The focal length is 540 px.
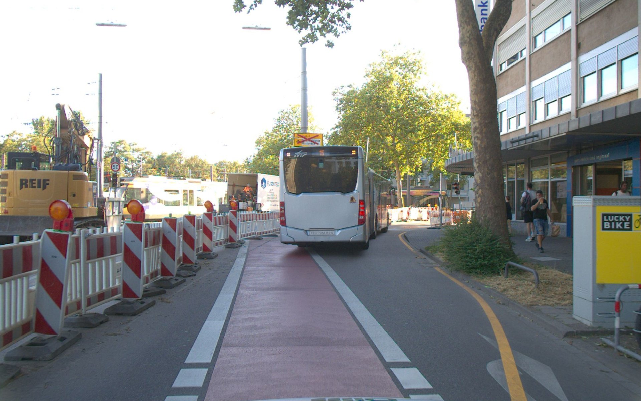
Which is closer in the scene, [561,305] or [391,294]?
[561,305]

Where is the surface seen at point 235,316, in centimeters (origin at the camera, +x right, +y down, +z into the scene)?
(-122, 153, 728)

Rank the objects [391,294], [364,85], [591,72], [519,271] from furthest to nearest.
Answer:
[364,85]
[591,72]
[519,271]
[391,294]

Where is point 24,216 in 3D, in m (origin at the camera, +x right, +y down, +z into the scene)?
(-8.95, 0.53, 16.01)

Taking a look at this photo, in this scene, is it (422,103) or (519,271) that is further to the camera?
(422,103)

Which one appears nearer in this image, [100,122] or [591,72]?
[591,72]

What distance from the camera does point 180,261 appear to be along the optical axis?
37.9 ft

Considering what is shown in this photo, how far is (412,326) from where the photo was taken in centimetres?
693

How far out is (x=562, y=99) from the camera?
2021 cm

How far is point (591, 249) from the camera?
665 cm

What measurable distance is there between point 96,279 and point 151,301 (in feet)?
3.34

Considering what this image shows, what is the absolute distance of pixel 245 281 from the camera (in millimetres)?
10380

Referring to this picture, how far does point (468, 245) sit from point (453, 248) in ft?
1.59

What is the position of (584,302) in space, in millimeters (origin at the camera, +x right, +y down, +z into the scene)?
(3268, 1261, 6802)

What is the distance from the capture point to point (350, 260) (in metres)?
14.3

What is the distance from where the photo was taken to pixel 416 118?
4610 centimetres

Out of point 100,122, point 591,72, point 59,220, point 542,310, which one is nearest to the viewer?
point 542,310

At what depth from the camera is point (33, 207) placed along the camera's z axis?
1604 centimetres

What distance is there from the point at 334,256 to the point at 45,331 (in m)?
10.6

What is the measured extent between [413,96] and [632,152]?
33.1 m

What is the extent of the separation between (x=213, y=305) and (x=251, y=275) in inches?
131

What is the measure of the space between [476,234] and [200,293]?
19.9 ft

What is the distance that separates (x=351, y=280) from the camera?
10773mm
